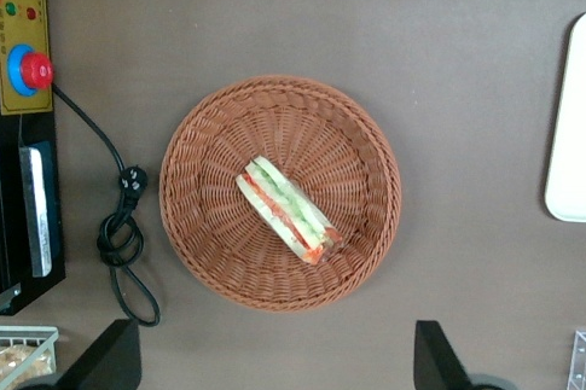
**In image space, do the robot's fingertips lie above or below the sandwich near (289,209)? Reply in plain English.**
The robot's fingertips appear below the sandwich near (289,209) in the frame.

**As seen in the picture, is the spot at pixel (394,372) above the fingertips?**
No.

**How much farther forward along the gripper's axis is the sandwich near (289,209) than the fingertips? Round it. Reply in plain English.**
Looking down the gripper's axis, the fingertips are behind the sandwich near (289,209) by 0.36 m.

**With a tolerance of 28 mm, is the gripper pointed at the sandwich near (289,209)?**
No.

